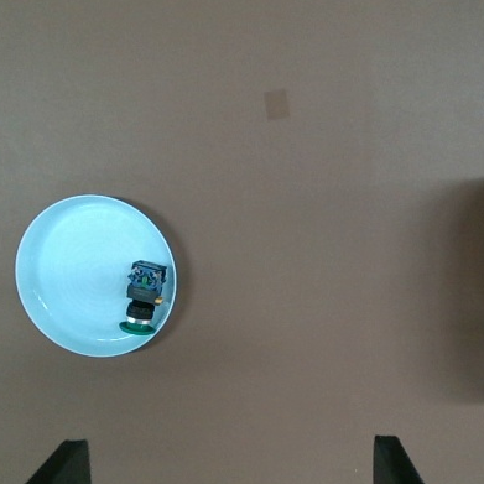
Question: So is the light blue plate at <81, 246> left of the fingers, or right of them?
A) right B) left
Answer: B) left

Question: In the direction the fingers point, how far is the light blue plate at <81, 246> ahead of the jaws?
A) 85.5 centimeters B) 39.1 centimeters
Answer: B) 39.1 centimeters

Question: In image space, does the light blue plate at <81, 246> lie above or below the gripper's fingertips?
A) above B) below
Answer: A) above

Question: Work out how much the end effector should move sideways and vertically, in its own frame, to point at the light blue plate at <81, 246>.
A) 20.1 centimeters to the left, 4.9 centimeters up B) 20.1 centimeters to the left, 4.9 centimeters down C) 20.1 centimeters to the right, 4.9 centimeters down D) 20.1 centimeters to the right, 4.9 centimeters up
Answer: A) 20.1 centimeters to the left, 4.9 centimeters up

